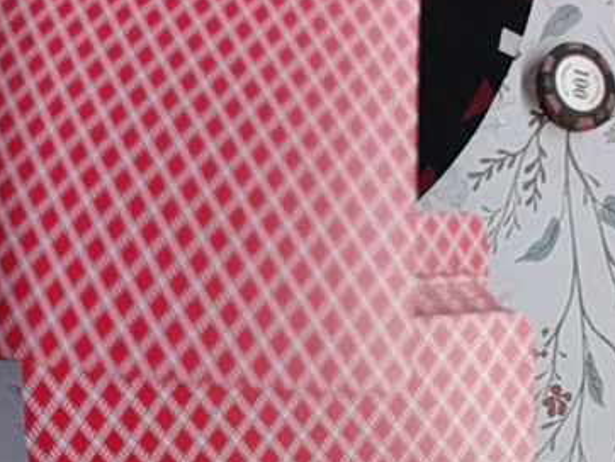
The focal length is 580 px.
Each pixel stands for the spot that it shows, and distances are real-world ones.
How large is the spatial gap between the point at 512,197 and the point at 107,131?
219 millimetres

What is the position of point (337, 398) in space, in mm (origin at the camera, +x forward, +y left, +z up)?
(64, -3, -19)

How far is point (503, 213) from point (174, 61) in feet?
0.69

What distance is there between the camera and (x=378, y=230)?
6.8cm

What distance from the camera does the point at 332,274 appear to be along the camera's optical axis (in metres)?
0.07

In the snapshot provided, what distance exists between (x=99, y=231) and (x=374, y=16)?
0.04 m

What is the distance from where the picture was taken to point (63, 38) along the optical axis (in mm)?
60

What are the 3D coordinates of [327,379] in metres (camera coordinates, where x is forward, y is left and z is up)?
(0.064, -0.002, -0.017)

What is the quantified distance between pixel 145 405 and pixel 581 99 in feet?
0.78

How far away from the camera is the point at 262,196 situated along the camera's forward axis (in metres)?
0.07

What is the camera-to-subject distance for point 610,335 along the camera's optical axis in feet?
0.83

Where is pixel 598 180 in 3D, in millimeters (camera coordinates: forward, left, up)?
(251, -138, 23)

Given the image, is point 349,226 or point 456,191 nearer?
point 349,226

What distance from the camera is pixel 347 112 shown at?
6.9 cm

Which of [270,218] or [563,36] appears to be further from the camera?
[563,36]

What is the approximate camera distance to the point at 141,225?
0.06 m

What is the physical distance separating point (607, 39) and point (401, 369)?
0.26 m

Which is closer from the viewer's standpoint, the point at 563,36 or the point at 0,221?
the point at 0,221

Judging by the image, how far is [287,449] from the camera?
6.2 cm

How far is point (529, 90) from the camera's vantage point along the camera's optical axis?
0.815ft

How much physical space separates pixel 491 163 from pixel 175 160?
8.23 inches
